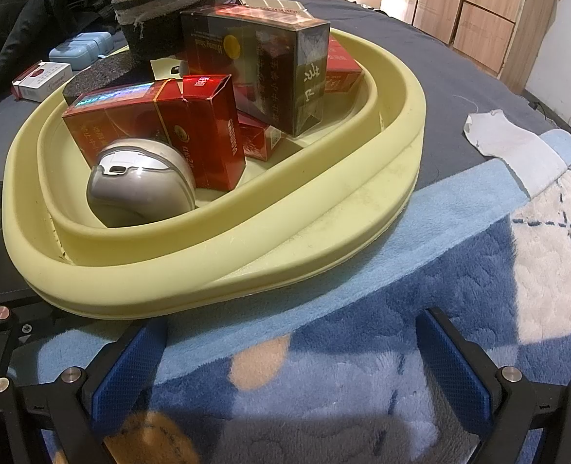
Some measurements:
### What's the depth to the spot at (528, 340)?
The camera is separated from the spot at (528, 340) by 10.3 centimeters.

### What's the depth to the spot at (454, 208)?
The spot at (454, 208) is at a depth of 14.3 centimeters.

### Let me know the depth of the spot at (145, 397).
In this image, the depth of the spot at (145, 397) is roughly 9.7 centimeters.

